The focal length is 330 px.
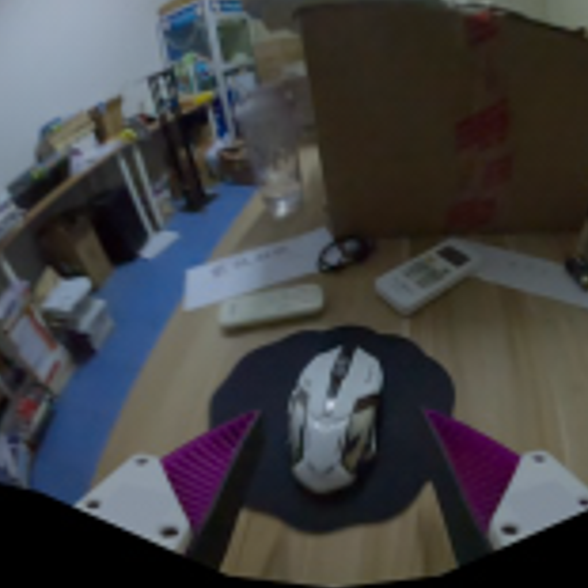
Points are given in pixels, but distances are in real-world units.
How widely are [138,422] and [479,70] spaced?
52.3 cm

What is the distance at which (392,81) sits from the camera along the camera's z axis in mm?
292

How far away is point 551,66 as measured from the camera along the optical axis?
0.727ft

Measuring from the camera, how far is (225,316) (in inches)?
14.48

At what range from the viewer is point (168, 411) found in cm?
30.0

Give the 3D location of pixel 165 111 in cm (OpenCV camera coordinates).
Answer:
(-100.7, -133.5, 207.2)

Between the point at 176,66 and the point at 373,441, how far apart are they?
3.492m

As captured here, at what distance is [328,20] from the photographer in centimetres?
25.8

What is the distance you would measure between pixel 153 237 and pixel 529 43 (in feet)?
7.652

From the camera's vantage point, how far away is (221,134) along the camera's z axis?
2781 millimetres

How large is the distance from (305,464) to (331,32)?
39.9 centimetres

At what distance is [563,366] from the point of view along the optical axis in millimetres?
235

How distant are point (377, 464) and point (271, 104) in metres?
0.460

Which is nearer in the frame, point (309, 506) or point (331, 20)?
point (309, 506)

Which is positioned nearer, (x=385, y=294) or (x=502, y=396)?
(x=502, y=396)

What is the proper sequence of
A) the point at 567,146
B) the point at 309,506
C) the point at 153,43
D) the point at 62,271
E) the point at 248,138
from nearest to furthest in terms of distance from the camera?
the point at 309,506 → the point at 567,146 → the point at 248,138 → the point at 62,271 → the point at 153,43

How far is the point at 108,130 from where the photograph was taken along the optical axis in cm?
184.3

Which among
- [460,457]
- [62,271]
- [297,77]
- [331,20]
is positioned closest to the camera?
[460,457]

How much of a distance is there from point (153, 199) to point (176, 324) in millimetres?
2095

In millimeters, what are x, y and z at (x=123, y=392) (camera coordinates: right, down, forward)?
(-719, 405, 1201)

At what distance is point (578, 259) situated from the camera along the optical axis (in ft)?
1.013

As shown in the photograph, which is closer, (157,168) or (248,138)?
(248,138)

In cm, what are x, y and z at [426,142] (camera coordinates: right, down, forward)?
(14.9, -17.6, 33.3)
